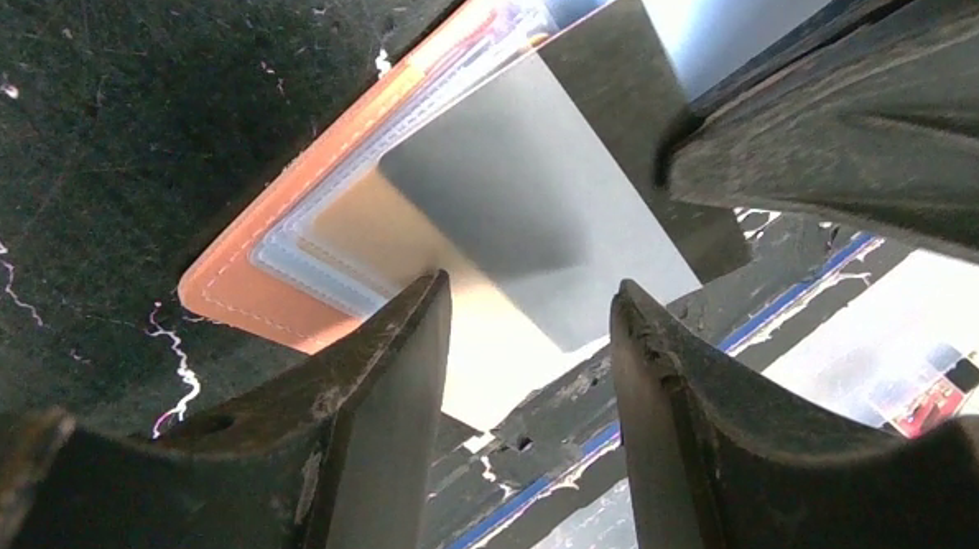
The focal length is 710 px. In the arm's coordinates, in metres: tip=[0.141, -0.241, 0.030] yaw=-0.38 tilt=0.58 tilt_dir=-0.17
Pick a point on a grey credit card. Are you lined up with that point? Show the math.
Grey credit card: at (540, 206)
Where the gripper would land: (506, 260)
Gap right in the picture ≈ 0.007 m
Gap up in the picture ≈ 0.014 m
Picture right, in the arm's axes = (cos(yaw), sin(yaw)) = (cos(-0.38), sin(-0.38)) = (0.929, -0.371)
Picture up, in the arm's axes = (-sin(yaw), cos(yaw)) = (0.371, 0.929)
Move = gap right × picture right + gap up × picture up = 0.007 × (0.929, -0.371) + 0.014 × (0.371, 0.929) = (0.012, 0.010) m
Goal = tip + move = (0.141, -0.241) + (0.012, 0.010) = (0.153, -0.231) m
Length of the move = √(0.012² + 0.010²) = 0.016 m
Lined up (within 0.02 m)? 0.016 < 0.02, so yes
